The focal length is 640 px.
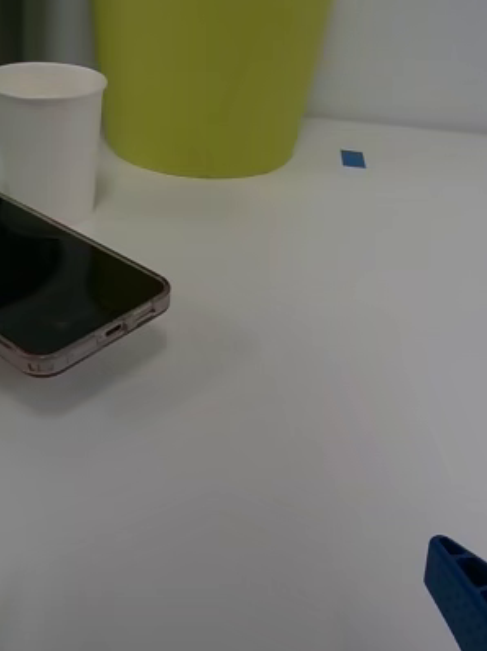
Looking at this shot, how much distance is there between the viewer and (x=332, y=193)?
1.617ft

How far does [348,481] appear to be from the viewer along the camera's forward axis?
254 millimetres

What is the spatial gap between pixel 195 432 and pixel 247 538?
5.6cm

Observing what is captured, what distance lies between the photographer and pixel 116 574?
0.205 metres

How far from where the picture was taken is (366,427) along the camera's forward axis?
0.924ft

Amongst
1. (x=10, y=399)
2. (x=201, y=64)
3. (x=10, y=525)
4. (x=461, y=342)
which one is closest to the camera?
(x=10, y=525)

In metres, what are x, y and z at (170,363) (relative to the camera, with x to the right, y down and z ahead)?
(-0.035, 0.019, 0.302)

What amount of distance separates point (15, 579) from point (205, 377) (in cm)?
12.8

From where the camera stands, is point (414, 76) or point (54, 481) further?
point (414, 76)

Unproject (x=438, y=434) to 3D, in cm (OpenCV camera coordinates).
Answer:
(8.5, 4.8, 28.4)

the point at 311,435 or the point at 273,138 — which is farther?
the point at 273,138

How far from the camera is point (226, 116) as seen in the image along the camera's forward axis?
1.533 feet

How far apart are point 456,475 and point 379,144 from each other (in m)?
0.398

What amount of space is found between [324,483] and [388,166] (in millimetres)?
368

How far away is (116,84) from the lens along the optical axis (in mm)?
472

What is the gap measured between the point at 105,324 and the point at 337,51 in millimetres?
454

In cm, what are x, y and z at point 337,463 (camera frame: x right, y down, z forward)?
(3.8, 5.7, 26.1)

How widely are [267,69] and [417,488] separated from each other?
12.46 inches

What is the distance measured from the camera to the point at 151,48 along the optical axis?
1.439 ft

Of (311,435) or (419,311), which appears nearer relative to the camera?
(311,435)

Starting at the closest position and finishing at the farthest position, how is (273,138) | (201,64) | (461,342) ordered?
1. (461,342)
2. (201,64)
3. (273,138)

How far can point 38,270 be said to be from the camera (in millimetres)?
284

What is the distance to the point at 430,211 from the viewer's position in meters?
0.485
